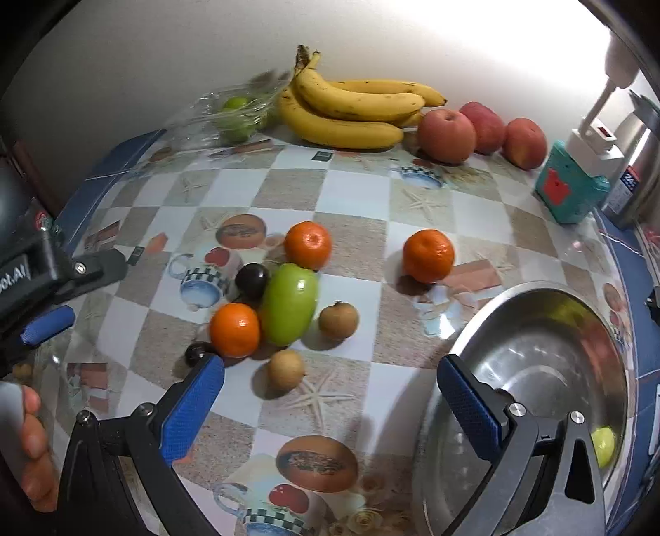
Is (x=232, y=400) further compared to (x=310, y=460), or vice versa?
(x=232, y=400)

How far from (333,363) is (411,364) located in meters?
0.055

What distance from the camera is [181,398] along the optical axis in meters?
0.071

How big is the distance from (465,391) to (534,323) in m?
0.141

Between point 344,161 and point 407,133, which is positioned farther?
point 407,133

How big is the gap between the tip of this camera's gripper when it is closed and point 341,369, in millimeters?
41

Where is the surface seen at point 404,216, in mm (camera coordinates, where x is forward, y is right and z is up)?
(220, 70, 62)

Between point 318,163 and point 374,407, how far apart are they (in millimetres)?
247

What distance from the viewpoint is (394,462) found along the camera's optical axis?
130 millimetres

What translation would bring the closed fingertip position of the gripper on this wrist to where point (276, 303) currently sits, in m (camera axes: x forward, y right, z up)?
(0.025, -0.034, 0.024)

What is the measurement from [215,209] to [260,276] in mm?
120

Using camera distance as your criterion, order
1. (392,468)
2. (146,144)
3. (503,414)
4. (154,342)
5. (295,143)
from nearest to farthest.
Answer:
(503,414) → (392,468) → (154,342) → (295,143) → (146,144)

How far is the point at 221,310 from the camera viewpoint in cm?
15.4

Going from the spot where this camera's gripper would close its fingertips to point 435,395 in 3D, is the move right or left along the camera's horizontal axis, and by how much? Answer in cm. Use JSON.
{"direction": "right", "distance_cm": 5.8}

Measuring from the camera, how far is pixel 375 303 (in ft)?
0.606

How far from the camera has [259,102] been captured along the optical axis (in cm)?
29.5

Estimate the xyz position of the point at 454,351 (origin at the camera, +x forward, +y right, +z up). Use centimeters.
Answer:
(13.1, 7.4, -4.0)

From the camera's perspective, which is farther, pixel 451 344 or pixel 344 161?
pixel 344 161

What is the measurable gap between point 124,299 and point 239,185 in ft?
0.584

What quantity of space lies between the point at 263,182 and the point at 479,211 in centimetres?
23.2

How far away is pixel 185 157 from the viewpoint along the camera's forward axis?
0.307 metres

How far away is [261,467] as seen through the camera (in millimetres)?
132

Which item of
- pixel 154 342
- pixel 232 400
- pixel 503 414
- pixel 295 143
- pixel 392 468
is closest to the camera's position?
pixel 503 414

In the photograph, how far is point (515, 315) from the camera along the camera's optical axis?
5.96 inches

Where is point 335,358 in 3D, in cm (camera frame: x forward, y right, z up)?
(16.8, 0.4, -5.1)

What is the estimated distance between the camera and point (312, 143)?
291 mm

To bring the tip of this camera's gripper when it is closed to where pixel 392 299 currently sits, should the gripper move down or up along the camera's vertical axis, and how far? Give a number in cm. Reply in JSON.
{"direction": "up", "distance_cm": 2.4}
